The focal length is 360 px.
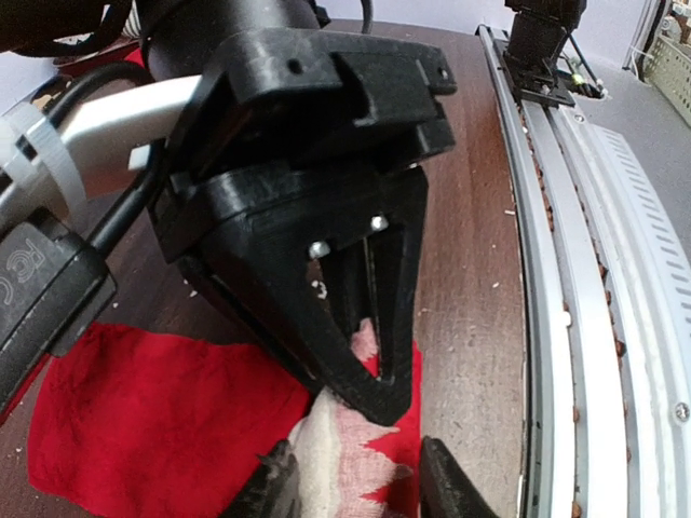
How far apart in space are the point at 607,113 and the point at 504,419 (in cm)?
36.2

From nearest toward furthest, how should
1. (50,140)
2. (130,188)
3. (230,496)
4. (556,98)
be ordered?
(50,140) → (130,188) → (230,496) → (556,98)

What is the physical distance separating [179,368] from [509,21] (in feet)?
2.205

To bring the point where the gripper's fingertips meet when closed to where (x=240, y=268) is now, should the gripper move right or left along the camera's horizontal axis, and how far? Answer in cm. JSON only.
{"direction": "left", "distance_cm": 2.5}

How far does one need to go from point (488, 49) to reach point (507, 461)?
0.489 meters

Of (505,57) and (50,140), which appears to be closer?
(50,140)

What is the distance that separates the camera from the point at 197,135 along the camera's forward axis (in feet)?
0.221

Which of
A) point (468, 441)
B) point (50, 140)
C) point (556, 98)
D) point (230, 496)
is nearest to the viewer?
point (50, 140)

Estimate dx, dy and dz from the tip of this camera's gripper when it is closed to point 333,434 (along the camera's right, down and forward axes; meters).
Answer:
(-0.007, -0.004, 0.005)

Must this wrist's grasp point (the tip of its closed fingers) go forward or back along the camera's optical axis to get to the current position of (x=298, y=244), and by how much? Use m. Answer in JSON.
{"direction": "back", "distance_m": 0.017}

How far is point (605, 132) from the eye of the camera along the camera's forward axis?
27.8 centimetres

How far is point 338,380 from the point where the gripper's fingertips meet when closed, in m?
0.023

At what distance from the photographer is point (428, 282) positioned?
171 millimetres

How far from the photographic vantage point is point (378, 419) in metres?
0.103

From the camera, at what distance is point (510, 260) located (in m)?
0.181

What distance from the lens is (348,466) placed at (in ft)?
0.305

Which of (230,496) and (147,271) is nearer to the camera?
(230,496)

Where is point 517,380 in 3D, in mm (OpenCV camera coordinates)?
(69, 48, 140)

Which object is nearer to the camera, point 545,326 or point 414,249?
point 414,249

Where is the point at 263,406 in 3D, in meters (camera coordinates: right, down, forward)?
(-0.034, 0.051, 0.125)

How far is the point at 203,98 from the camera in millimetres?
57

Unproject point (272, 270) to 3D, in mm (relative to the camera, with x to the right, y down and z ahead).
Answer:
(-17, 0, 74)

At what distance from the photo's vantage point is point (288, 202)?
7.5 cm

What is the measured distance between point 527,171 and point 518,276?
3.94 inches

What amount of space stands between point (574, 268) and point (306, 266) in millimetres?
165

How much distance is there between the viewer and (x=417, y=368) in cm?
13.2

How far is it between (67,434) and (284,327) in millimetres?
126
